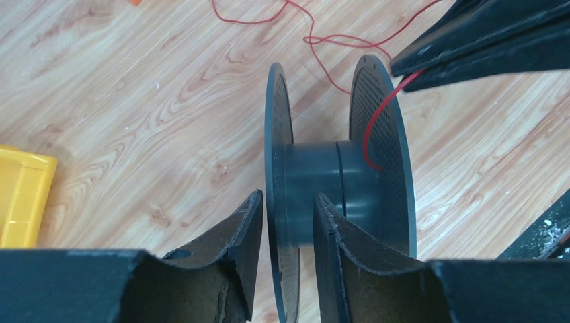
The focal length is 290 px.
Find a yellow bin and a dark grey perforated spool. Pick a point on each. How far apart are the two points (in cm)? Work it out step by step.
Yellow bin: pixel (26, 168), depth ≈ 31.1 cm
Dark grey perforated spool: pixel (311, 168), depth ≈ 16.7 cm
Offset across the image ≈ 29.8 cm
Depth offset = 31.1 − 16.7 = 14.4 cm
Total distance = √(offset across the image² + depth offset²) = √(29.8² + 14.4²) = 33.1 cm
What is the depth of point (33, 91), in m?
0.369
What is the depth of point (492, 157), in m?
0.316
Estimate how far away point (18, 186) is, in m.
0.308
